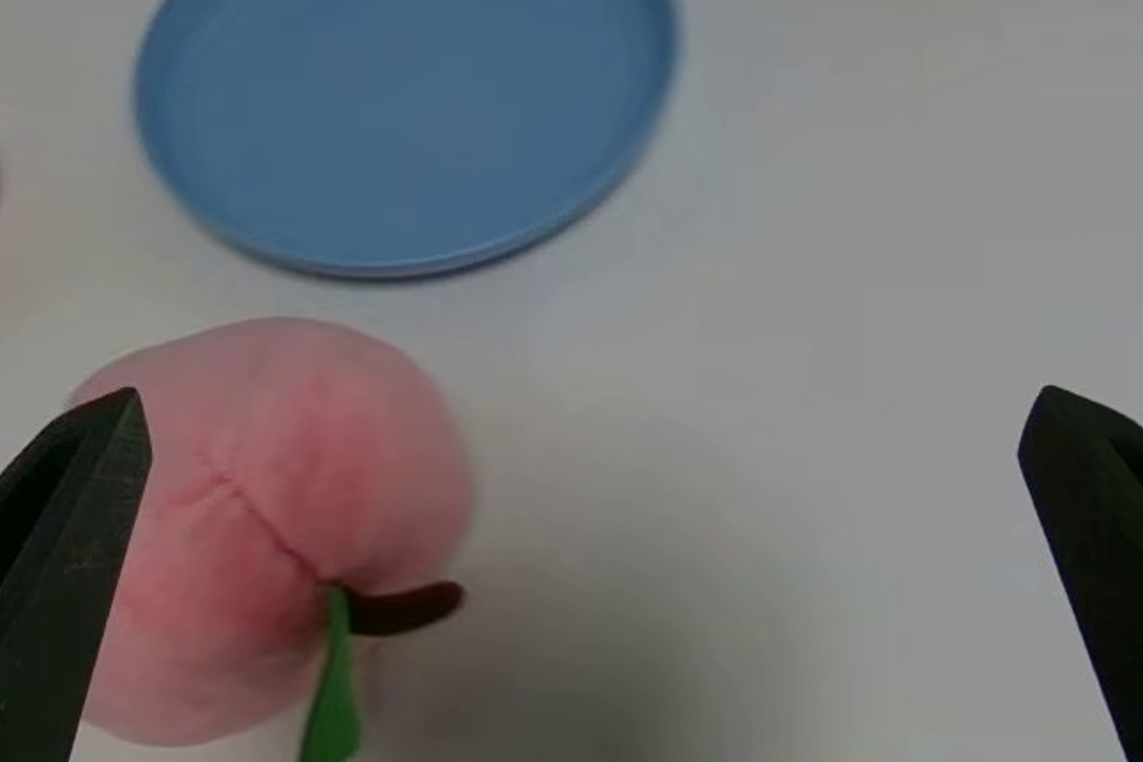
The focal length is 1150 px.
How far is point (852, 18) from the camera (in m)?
0.42
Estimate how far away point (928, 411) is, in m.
0.35
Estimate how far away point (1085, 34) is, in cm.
40.7
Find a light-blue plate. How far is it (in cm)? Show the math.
Pixel: (407, 57)
Opposite edges: (136, 71), (670, 71)
Apparent size = 670 - 136 = 534 px
True size ≈ 19.6 cm
Depth = focal length × true size / apparent size = 1150 × 19.6 / 534 = 42.2 cm
